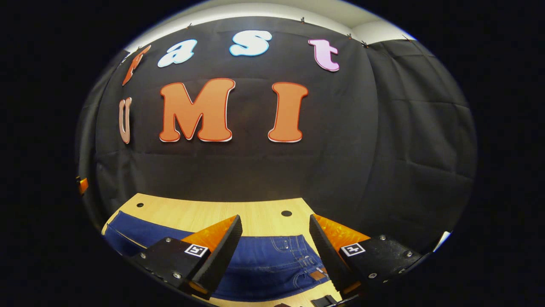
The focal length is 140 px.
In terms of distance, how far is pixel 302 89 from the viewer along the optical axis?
48.9 cm

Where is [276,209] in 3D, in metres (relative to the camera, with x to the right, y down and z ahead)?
(0.014, 0.303, 0.643)

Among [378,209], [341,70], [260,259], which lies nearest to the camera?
[260,259]

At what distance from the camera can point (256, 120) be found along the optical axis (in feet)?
1.63

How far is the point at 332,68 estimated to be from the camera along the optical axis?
1.584 ft

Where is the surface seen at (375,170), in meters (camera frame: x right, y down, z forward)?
(0.640, 0.099, 0.673)

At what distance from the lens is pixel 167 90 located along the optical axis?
1.181 feet

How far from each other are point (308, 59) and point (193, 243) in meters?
0.72

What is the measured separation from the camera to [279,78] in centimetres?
46.1

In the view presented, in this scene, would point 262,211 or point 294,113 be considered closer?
point 294,113

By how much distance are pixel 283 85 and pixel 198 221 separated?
74.4 cm

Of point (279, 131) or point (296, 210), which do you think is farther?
point (296, 210)

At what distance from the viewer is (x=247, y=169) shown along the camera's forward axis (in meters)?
0.57

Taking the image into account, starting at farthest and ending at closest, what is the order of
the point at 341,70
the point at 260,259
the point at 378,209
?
the point at 378,209
the point at 341,70
the point at 260,259

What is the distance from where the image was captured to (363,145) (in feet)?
2.14

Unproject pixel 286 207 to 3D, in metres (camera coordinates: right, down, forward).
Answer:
(0.068, 0.300, 0.671)

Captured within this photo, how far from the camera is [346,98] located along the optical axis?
54.7 cm

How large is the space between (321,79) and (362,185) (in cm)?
72.2

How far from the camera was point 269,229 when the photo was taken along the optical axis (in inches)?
19.29

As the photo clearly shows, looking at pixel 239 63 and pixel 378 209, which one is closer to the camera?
pixel 239 63

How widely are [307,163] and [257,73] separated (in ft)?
1.62

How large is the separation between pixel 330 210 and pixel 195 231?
29.42 inches
